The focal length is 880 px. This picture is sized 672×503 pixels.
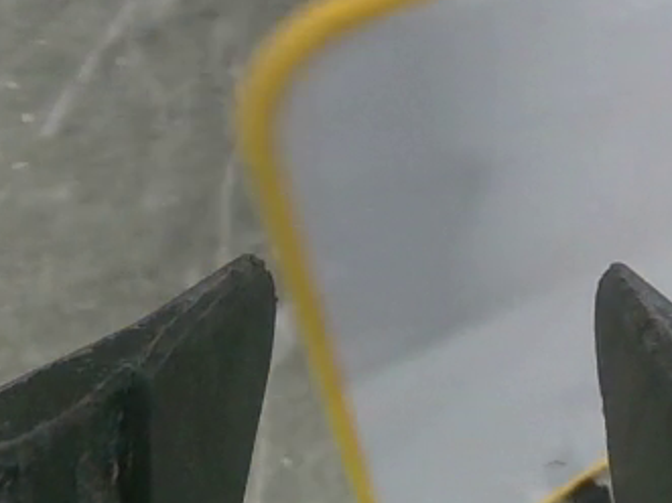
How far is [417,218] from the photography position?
20.8 centimetres

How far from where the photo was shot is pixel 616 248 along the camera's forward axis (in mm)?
263

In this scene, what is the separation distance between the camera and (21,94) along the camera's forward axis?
0.395m

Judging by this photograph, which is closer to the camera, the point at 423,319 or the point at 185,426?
the point at 185,426

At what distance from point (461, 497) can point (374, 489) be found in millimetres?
53

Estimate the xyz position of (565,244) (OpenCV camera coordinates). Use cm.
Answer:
(6.6, -0.2, 24.8)

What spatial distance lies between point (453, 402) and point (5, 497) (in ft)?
0.712

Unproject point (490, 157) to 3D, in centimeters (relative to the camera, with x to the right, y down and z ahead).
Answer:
(3.7, -2.2, 20.5)

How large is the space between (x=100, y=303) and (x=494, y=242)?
21.3cm

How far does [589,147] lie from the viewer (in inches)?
8.74

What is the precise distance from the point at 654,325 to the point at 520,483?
0.257 m

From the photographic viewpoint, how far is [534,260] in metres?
0.245

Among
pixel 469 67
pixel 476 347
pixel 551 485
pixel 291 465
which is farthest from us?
pixel 291 465

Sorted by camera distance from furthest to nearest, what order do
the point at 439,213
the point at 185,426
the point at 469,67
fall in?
the point at 439,213 > the point at 469,67 > the point at 185,426

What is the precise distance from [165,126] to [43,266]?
3.05 inches

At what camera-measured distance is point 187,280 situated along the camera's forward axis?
39.5 centimetres

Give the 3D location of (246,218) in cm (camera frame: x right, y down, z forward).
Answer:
(-3.8, -1.6, 40.2)

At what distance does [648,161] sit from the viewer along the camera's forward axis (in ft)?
0.787

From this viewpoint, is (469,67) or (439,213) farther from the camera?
(439,213)

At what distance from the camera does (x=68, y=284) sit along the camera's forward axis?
15.29 inches

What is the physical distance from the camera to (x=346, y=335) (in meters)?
0.224

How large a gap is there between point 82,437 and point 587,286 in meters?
0.215
